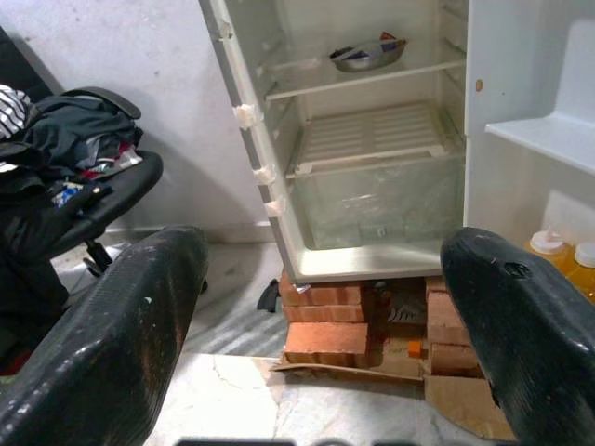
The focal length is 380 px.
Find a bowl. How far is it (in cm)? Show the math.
Position in the image: (366, 57)
Opposite edges: (335, 65), (405, 45)
Apparent span = sqrt((405 - 335)**2 + (65 - 45)**2) = 73 px
True span ~ 13.8 cm
Distance = focal length * true span / apparent span = 380 * 13.8 / 73 = 71.8 cm
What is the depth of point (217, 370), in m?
1.009
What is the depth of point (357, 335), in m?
0.935
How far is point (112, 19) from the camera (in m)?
1.049
